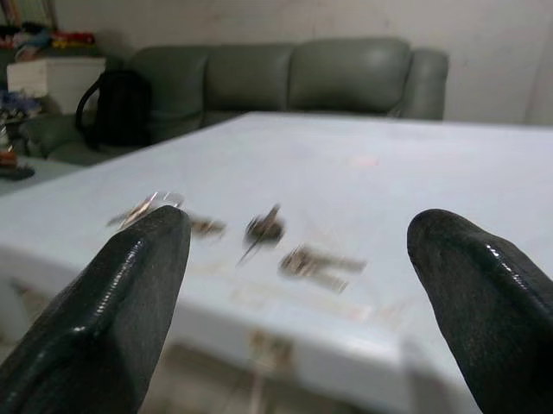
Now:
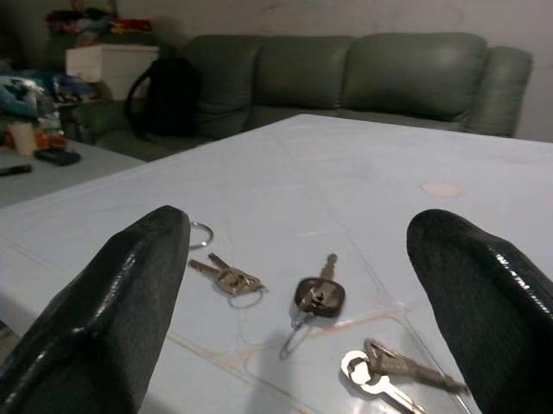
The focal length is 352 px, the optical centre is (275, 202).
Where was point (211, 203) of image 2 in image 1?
[175, 183]
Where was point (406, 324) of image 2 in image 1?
[327, 241]
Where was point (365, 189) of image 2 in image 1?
[303, 165]
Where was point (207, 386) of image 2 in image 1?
[186, 285]
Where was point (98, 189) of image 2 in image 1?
[71, 180]
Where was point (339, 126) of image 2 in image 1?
[284, 121]
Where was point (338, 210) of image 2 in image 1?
[281, 180]
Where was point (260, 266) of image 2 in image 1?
[219, 219]
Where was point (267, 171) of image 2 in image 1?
[221, 158]
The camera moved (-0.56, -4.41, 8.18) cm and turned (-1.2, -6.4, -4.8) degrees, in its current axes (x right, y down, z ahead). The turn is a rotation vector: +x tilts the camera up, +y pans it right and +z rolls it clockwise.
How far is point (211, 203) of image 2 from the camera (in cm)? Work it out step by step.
Same point in image 1: (175, 183)
Lens distortion: small
Corrected for the turn = (175, 183) rotated by (1.2, 6.4, 4.8) degrees = (218, 170)
Parallax in y = 170 - 203 = -33 px
Pixels from centre = 170 - 202 = -32 px
Depth = (focal length * move down - pixels from centre * move ahead) / parallax = (352 * (-4.41) - (-32) * 8.18) / (-33) = (-1552.32 - (-261.76)) / (-33) = -1290.56 / (-33) = 39.1 cm
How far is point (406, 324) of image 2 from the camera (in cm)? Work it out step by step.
Same point in image 1: (327, 241)
Lens distortion: small
Corrected for the turn = (327, 241) rotated by (1.2, 6.4, 4.8) degrees = (365, 240)
Parallax in y = 240 - 324 = -84 px
Pixels from centre = 240 - 202 = 38 px
Depth = (focal length * move down - pixels from centre * move ahead) / parallax = (352 * (-4.41) - 38 * 8.18) / (-84) = (-1552.32 - 310.84) / (-84) = -1863.16 / (-84) = 22.2 cm
